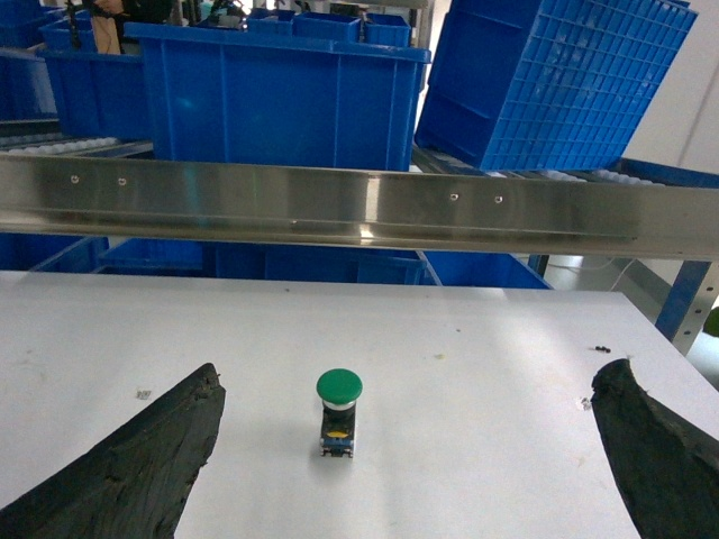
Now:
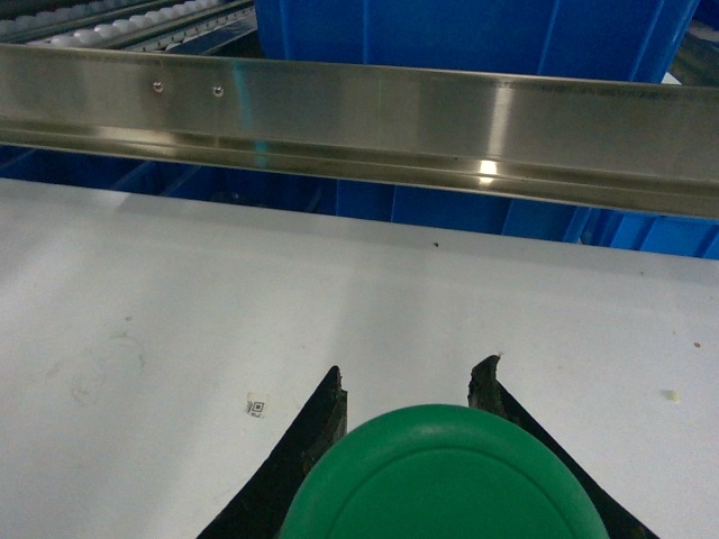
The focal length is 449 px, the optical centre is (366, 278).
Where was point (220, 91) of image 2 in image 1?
[123, 181]
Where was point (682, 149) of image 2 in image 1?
[419, 208]
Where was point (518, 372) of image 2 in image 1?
[343, 354]
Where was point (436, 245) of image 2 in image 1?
[287, 290]
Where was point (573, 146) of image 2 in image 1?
[359, 209]
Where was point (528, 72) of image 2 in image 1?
[327, 168]
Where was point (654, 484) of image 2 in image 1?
[427, 402]
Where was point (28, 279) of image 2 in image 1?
out of view
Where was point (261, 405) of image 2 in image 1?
[148, 392]
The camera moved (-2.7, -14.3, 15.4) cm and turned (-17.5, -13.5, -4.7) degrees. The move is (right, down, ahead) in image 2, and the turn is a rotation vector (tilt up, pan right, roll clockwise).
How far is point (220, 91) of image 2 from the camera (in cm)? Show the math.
Match in image 1: (123, 181)
Lens distortion: small
Corrected for the turn = (123, 181) rotated by (17.5, 13.5, 4.7) degrees = (241, 23)
Disparity in y = 23 − 91 = -68 px
Pixels from centre = 23 − 278 = -255 px
Depth = (focal length × move down − pixels from centre × move ahead) ÷ disparity = (449 × (-14.3) − (-255) × 15.4) ÷ (-68) = (-6420.7 − (-3927)) ÷ (-68) = -2493.7 ÷ (-68) = 36.7 cm
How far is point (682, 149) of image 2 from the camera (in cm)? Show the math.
Match in image 1: (419, 208)
Lens distortion: small
Corrected for the turn = (419, 208) rotated by (17.5, 13.5, 4.7) degrees = (557, 56)
Disparity in x = 557 − 682 = -125 px
Pixels from centre = 557 − 366 = 191 px
Depth = (focal length × move right − pixels from centre × move ahead) ÷ disparity = (449 × (-2.7) − 191 × 15.4) ÷ (-125) = (-1212.3 − 2941.4) ÷ (-125) = -4153.7 ÷ (-125) = 33.2 cm
